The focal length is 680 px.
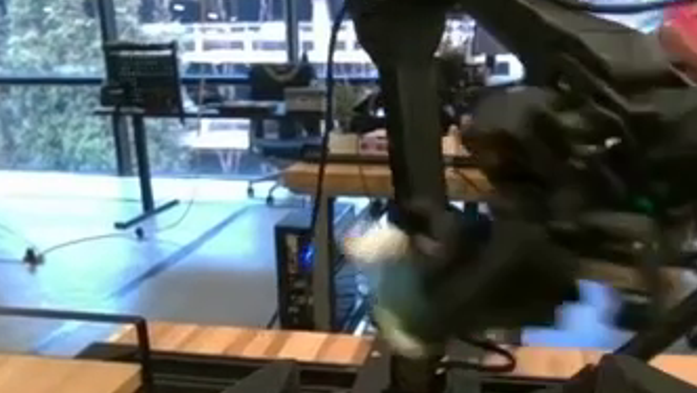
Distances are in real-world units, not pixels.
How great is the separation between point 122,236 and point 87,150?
1.00 m

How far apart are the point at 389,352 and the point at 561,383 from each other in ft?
0.62

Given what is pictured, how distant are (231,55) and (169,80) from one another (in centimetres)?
47.6

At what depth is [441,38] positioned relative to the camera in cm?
60.6

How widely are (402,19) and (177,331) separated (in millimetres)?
497

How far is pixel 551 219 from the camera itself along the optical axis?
339 millimetres

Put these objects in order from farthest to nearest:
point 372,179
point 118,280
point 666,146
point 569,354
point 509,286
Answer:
point 118,280 > point 372,179 > point 569,354 > point 666,146 > point 509,286

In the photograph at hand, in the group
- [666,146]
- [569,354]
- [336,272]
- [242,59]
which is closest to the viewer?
[666,146]

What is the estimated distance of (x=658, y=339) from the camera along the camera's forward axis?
0.58 meters

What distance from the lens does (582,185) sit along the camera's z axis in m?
0.35

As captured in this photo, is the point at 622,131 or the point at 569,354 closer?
the point at 622,131

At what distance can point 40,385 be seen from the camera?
42.6 cm

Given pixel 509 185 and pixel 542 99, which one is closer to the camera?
pixel 542 99

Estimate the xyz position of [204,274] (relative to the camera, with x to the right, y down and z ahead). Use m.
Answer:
(-0.710, 0.391, 3.406)

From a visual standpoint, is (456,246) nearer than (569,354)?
Yes

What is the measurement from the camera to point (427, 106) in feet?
1.96

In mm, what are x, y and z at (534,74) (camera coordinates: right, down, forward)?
(121, -78, 444)

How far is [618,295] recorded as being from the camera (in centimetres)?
32.4

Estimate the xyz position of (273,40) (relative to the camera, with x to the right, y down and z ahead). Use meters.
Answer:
(-0.452, -0.950, 4.359)

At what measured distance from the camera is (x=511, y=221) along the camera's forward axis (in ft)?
1.14

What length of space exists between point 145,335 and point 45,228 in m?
4.19

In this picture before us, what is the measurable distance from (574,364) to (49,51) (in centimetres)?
473.4

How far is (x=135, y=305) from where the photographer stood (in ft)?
9.93
